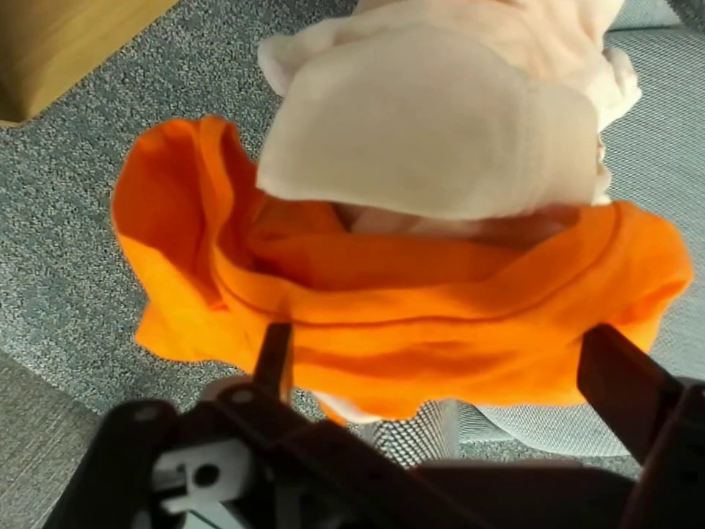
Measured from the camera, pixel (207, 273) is 17.1 cm away.
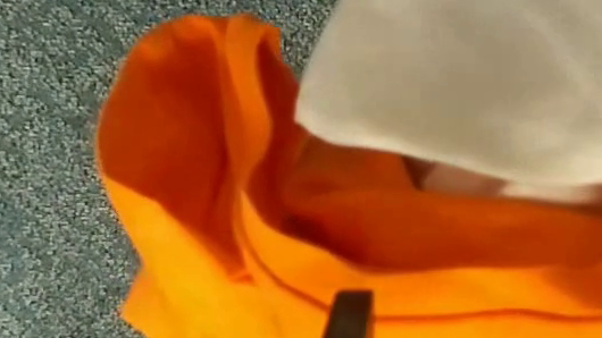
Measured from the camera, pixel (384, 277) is 17.1 cm away.
